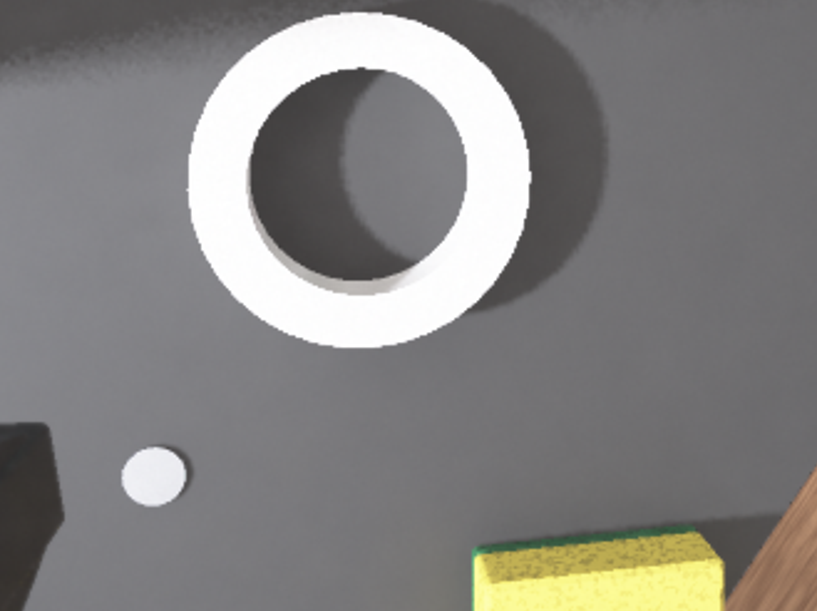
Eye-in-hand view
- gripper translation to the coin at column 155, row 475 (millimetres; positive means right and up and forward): (-121, -134, +226)
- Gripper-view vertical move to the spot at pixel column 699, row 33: up
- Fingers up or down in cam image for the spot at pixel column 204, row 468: down
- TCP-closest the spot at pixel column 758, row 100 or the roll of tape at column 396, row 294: roll of tape at column 396, row 294
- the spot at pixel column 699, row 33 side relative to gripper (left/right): right
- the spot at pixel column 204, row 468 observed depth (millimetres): 373
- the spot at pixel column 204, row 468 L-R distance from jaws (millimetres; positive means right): -105
